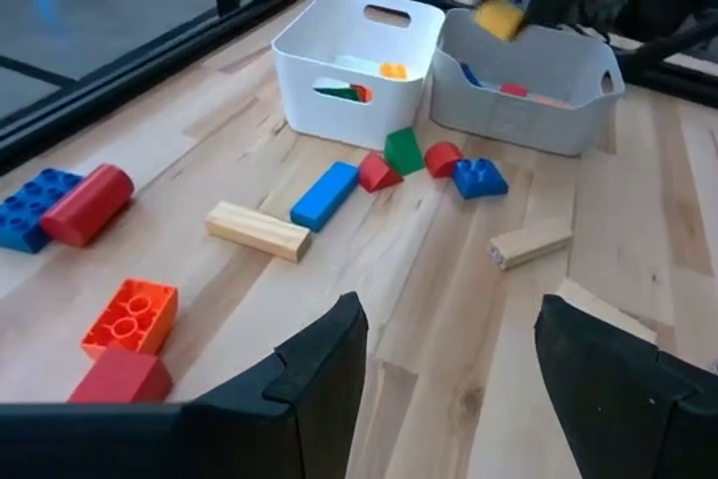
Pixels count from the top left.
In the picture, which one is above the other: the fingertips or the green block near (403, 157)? The green block near (403, 157).
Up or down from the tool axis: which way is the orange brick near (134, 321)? Down.
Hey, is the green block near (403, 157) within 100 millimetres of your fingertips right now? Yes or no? No.
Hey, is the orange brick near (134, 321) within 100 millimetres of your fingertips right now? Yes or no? No.
